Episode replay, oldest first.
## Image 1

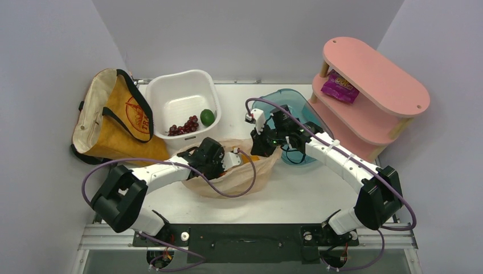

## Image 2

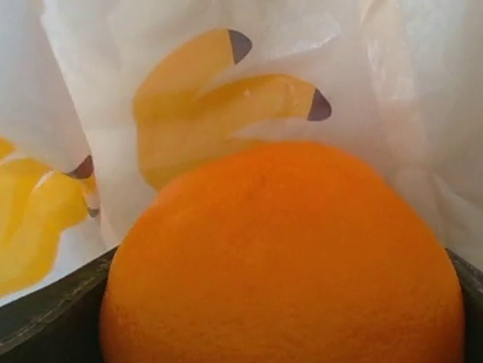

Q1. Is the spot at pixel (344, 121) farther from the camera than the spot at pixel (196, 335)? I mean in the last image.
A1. yes

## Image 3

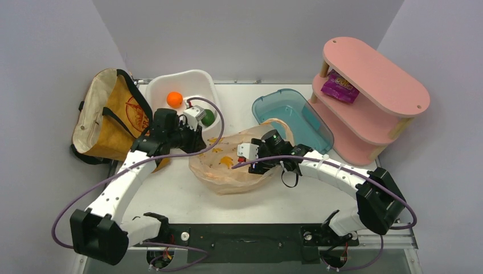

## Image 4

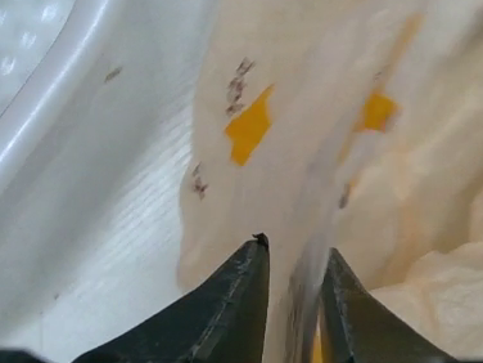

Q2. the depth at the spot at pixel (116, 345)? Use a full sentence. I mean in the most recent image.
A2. The distance from the camera to the spot at pixel (116, 345) comes out to 85 mm.

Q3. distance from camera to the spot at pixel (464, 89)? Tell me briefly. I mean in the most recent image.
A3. The spot at pixel (464, 89) sits 314 mm from the camera.

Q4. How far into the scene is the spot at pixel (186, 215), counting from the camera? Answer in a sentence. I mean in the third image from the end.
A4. In camera coordinates, the spot at pixel (186, 215) has a depth of 108 mm.

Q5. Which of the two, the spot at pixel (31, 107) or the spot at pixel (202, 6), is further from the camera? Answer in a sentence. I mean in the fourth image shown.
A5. Between the spot at pixel (31, 107) and the spot at pixel (202, 6), the object deeper in the scene is the spot at pixel (202, 6).

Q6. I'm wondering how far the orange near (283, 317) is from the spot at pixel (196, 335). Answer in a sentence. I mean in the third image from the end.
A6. Measured in 3D, the distance from the spot at pixel (196, 335) to the orange near (283, 317) is 15 mm.

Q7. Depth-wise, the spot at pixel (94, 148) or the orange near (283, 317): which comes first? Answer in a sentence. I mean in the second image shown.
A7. Of the spot at pixel (94, 148) and the orange near (283, 317), the camera is closer to the orange near (283, 317).

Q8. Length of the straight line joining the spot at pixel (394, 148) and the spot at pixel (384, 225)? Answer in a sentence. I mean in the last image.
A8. The actual distance between the spot at pixel (394, 148) and the spot at pixel (384, 225) is close to 45 mm.

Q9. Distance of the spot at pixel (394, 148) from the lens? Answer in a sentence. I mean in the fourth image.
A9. The spot at pixel (394, 148) appears at a camera distance of 312 mm.

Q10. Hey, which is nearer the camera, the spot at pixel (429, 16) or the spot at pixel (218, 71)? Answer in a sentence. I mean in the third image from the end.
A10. Weighing the spot at pixel (429, 16) against the spot at pixel (218, 71) for camera distance, the nearer is the spot at pixel (429, 16).

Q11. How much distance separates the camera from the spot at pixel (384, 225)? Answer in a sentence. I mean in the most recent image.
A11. Judging by eye, the spot at pixel (384, 225) is 308 mm from the camera.

